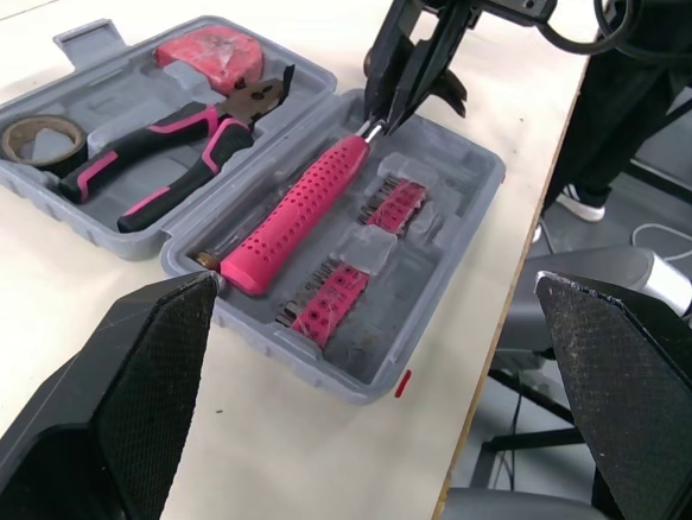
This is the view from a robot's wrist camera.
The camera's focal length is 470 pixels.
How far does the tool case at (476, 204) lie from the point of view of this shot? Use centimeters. I'd estimate 28 cm.
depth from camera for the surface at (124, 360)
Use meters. About 0.06 m from the camera.
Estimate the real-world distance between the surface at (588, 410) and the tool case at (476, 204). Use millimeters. Around 206 mm.
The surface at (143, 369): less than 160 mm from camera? yes
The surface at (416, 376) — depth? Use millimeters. The depth is 222 mm.
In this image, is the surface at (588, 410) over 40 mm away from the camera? yes
